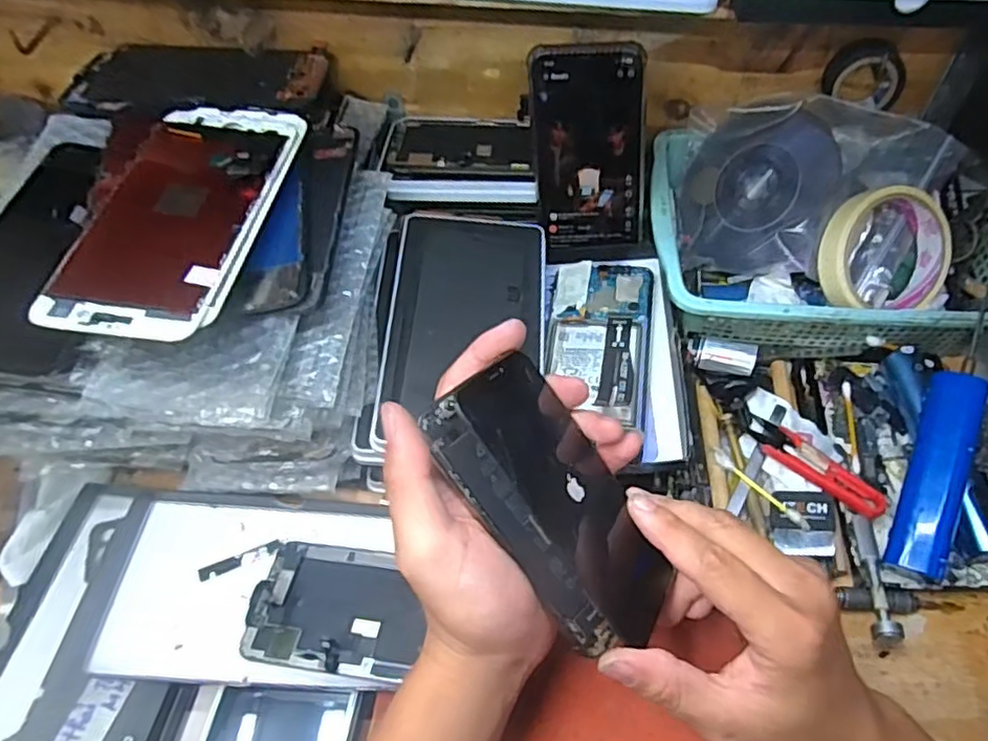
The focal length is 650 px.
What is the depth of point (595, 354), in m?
0.435
